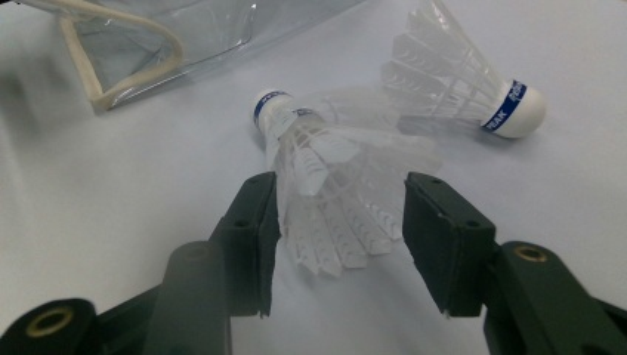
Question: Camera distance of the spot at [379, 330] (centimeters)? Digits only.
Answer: 11.9

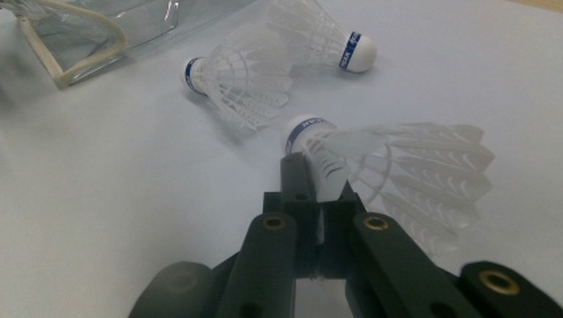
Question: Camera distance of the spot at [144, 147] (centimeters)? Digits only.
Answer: 19.3

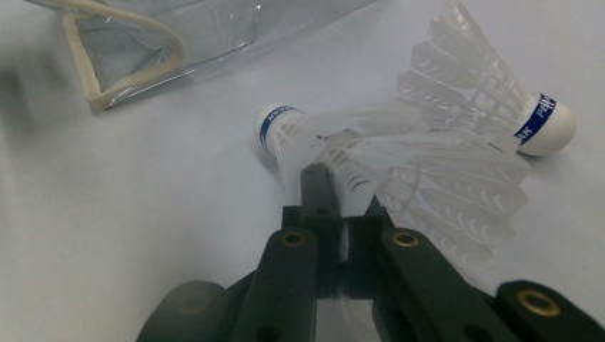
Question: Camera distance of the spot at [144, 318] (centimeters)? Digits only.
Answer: 12.1

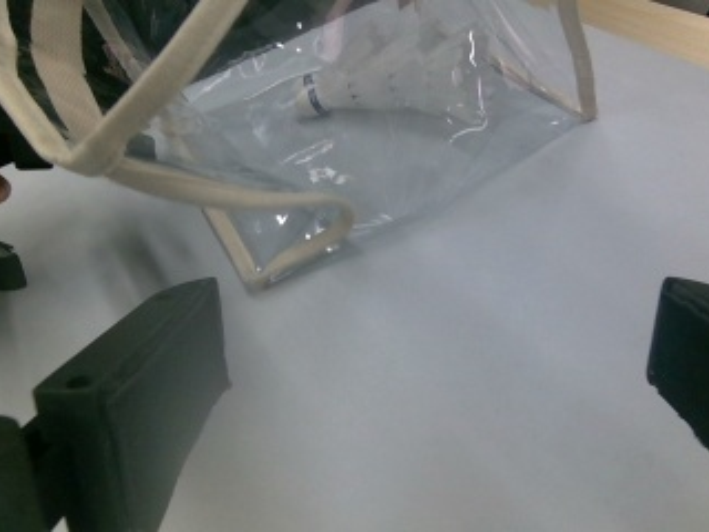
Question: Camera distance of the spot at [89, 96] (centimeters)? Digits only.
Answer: 23.1

